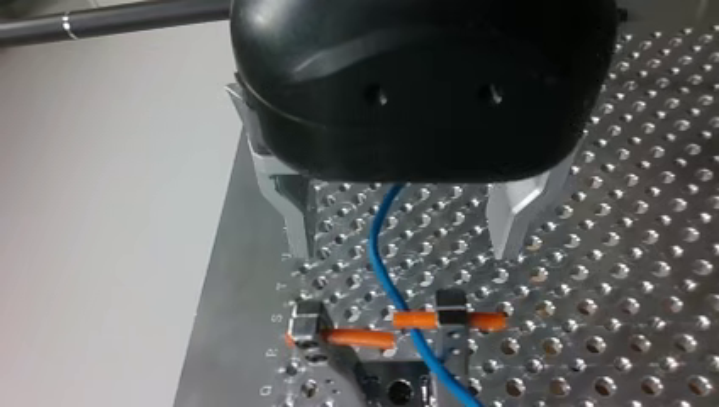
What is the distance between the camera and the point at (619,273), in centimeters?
about 27.5 cm
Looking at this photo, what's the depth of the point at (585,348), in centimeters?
about 25.2 cm
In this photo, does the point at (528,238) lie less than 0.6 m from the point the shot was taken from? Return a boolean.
true
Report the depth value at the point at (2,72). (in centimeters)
about 52.7 cm
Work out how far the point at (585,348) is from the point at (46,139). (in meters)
about 0.442 m
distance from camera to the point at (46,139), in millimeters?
about 441 mm
